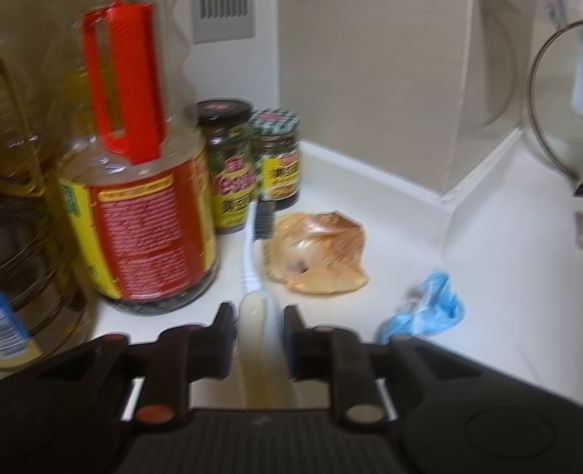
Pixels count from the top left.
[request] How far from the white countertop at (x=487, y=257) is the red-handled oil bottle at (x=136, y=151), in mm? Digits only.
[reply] 344
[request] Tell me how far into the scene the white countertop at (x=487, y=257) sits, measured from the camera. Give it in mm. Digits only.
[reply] 342
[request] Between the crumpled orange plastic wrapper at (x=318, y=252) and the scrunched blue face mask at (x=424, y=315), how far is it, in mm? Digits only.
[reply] 96
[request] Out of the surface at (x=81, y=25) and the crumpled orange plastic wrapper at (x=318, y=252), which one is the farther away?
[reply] crumpled orange plastic wrapper at (x=318, y=252)
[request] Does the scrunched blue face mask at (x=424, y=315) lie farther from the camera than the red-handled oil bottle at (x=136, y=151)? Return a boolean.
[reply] True
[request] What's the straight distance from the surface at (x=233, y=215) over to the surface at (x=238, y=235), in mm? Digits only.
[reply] 24
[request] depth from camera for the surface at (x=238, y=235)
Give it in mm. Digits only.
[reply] 364
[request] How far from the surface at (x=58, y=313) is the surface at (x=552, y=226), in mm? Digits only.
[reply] 558
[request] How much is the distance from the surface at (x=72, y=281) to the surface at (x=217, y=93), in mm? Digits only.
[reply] 246
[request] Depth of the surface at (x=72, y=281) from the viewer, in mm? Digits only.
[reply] 230
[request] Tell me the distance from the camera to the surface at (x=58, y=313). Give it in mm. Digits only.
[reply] 206
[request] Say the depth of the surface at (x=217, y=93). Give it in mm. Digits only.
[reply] 361
